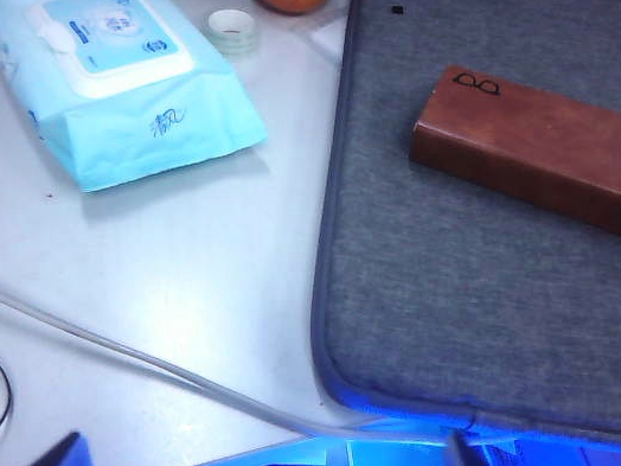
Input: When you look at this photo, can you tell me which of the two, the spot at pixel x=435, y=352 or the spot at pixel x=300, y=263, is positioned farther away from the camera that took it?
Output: the spot at pixel x=300, y=263
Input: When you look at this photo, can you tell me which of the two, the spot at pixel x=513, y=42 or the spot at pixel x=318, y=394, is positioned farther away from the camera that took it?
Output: the spot at pixel x=513, y=42
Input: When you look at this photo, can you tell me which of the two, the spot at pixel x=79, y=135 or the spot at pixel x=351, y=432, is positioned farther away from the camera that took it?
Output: the spot at pixel x=79, y=135
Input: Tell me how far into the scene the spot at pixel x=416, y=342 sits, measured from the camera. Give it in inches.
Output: 10.2 inches
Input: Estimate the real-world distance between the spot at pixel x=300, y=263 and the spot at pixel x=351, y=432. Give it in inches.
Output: 3.8 inches
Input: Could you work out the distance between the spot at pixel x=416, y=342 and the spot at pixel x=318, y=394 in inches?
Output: 2.1 inches
